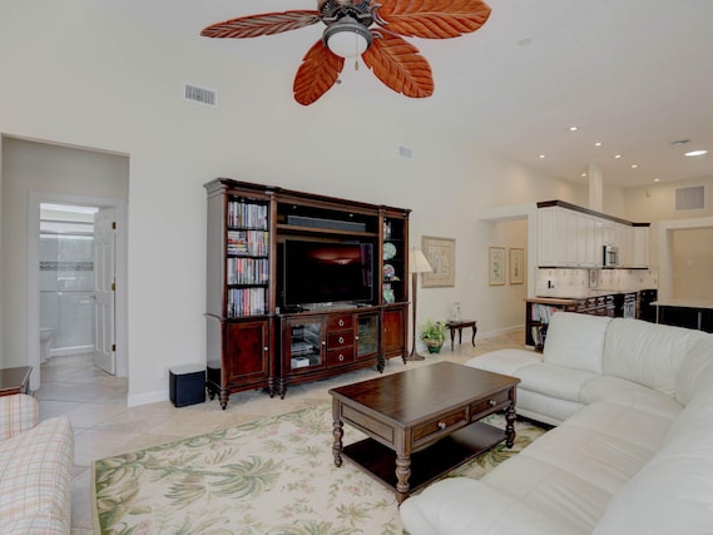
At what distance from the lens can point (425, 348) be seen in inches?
235

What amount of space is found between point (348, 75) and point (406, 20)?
8.76 ft

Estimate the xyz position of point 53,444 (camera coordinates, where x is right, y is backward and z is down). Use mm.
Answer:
(-1353, -1757, 791)

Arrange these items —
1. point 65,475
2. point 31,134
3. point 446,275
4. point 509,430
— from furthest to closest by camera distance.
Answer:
point 446,275
point 31,134
point 509,430
point 65,475

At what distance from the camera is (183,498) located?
2.21 m

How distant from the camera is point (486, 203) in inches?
277

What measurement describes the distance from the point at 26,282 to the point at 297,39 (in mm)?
3652

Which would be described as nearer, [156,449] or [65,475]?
[65,475]

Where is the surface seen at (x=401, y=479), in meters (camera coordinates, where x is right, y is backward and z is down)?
(0.24, -2.00, 1.12)

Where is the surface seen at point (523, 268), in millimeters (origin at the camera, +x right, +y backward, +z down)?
(3716, -8225, 29)

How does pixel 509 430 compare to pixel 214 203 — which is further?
pixel 214 203

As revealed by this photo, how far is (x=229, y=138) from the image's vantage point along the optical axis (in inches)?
162

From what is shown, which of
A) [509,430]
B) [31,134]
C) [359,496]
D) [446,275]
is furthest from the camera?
[446,275]

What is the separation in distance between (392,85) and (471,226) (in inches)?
184

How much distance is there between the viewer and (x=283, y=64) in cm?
429

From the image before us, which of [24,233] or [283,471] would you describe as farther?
[24,233]

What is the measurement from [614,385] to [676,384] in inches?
14.4

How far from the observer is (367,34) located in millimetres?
2078

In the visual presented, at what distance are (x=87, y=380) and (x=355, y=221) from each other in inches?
145

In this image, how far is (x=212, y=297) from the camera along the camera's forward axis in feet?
12.5

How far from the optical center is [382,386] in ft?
8.51

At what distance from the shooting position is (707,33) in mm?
3404

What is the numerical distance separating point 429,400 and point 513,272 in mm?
6331
